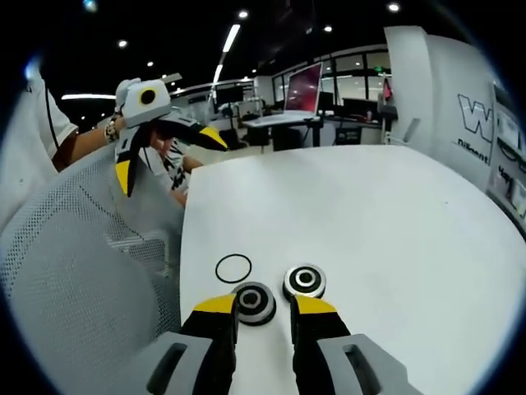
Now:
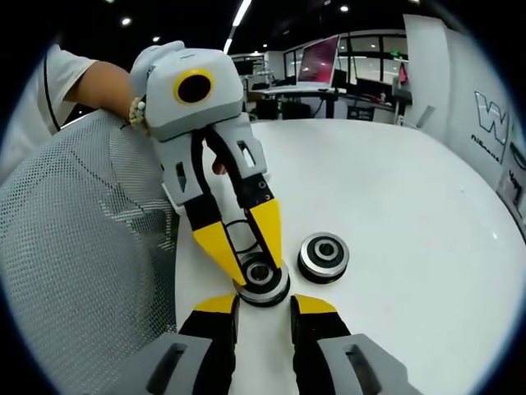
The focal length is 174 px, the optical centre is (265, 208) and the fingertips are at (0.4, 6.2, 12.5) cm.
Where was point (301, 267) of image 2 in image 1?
[285, 294]
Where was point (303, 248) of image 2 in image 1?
[286, 277]
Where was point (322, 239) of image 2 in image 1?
[302, 269]
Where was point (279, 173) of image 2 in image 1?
[266, 207]
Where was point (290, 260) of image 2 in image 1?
[276, 288]
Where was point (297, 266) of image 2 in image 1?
[282, 293]
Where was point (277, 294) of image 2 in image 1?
[266, 315]
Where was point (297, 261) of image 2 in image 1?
[282, 289]
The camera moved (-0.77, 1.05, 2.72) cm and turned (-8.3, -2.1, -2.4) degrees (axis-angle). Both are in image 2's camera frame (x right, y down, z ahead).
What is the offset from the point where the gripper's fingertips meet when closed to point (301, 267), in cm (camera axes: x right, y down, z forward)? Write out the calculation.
Match in image 1: (285, 294)
Lens distortion: small
Without the rotation = (285, 294) rotated by (8.3, 2.1, 2.4) degrees = (287, 266)
Parallax in x = 287 − 301 = -14 px
Pixels from centre = 287 − 265 = 22 px
Depth = (focal length × move right − pixels from centre × move ahead) ÷ parallax = (174 × (-0.77) − 22 × 2.72) ÷ (-14) = (-133.98 − 59.84) ÷ (-14) = -193.82 ÷ (-14) = 13.8 cm
Right of the camera ≈ 3.0 cm
Down from the camera ≈ 5.0 cm
Offset = (right, down, depth) − fingertips = (3.0, 5.0, 13.8) − (0.4, 6.2, 12.5) = (2.6, -1.2, 1.3) cm
Between the fingers? maybe
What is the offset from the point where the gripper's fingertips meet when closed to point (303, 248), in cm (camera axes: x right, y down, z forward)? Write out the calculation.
Match in image 1: (286, 277)
Lens distortion: small
Without the rotation = (286, 277) rotated by (8.3, 2.1, 2.4) degrees = (289, 250)
Parallax in x = 289 − 303 = -14 px
Pixels from centre = 289 − 265 = 24 px
Depth = (focal length × move right − pixels from centre × move ahead) ÷ parallax = (174 × (-0.77) − 24 × 2.72) ÷ (-14) = (-133.98 − 65.28) ÷ (-14) = -199.26 ÷ (-14) = 14.2 cm
Right of the camera ≈ 3.2 cm
Down from the camera ≈ 3.4 cm
Offset = (right, down, depth) − fingertips = (3.2, 3.4, 14.2) − (0.4, 6.2, 12.5) = (2.8, -2.8, 1.7) cm
Between the fingers? no
